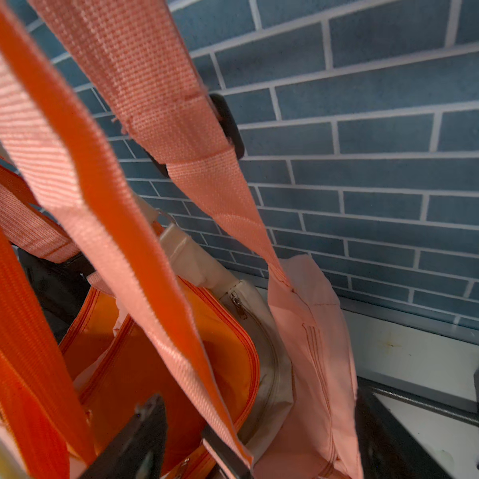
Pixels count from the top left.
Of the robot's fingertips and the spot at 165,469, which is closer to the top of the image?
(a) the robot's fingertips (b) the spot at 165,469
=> a
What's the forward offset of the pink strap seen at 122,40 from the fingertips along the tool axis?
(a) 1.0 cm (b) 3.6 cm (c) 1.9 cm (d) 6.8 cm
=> b
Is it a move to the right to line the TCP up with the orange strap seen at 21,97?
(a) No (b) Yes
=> a
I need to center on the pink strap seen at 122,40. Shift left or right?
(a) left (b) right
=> a
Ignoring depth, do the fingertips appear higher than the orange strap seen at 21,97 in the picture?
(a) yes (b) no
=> b
